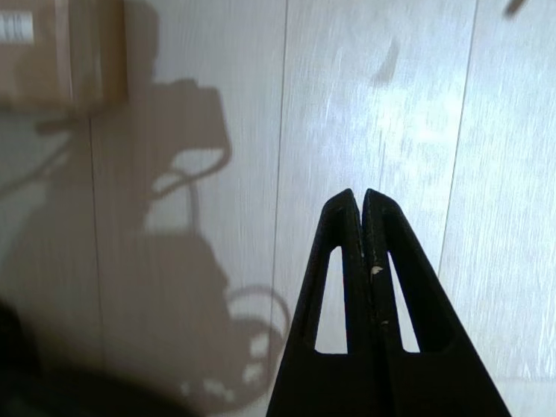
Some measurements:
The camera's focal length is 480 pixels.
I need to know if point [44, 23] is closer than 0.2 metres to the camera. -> No
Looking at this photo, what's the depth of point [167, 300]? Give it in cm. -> 57.7 centimetres
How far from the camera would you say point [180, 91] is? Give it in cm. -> 50.8 centimetres
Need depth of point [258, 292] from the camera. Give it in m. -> 0.570 metres
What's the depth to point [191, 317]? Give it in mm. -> 583 millimetres
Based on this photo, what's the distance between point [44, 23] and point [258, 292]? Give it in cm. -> 34.0 centimetres
